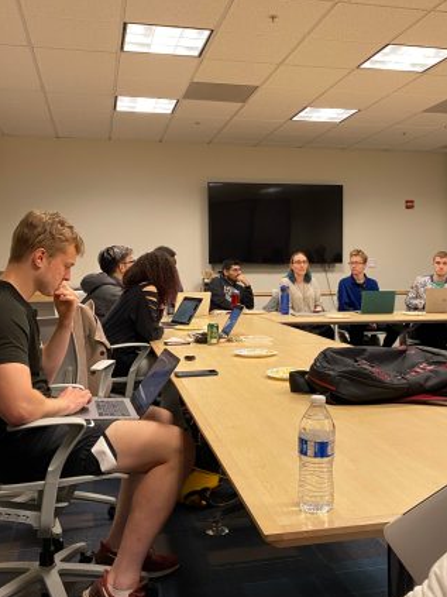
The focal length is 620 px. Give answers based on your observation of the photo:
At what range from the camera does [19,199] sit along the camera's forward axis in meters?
7.47

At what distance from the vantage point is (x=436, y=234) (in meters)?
8.51

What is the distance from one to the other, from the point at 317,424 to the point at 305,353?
5.33 feet

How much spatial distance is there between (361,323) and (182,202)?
331cm

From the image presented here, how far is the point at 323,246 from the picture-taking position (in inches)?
323

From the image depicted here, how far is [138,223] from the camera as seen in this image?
7.77m

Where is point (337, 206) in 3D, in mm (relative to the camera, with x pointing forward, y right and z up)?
(8186, 1532, 1229)

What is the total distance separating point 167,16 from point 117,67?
110 cm

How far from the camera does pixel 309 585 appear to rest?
2.25 m

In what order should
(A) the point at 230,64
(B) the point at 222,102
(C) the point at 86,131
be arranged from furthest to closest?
(C) the point at 86,131 → (B) the point at 222,102 → (A) the point at 230,64

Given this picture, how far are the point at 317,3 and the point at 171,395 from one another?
2.54 m

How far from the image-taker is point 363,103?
590 centimetres

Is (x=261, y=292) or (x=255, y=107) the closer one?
(x=255, y=107)

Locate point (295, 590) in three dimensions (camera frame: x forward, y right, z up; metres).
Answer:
(2.21, 0.26, -1.04)

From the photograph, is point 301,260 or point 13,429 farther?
point 301,260

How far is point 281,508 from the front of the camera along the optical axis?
1.15m

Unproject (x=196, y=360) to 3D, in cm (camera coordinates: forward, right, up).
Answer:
(291, -12, -29)

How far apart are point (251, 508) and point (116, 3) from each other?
3351 millimetres

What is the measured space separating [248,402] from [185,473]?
305 mm

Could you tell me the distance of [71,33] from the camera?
4.11m

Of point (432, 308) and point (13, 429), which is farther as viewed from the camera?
point (432, 308)

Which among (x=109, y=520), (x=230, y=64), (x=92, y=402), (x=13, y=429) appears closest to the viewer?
(x=13, y=429)

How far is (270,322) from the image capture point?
4746 millimetres
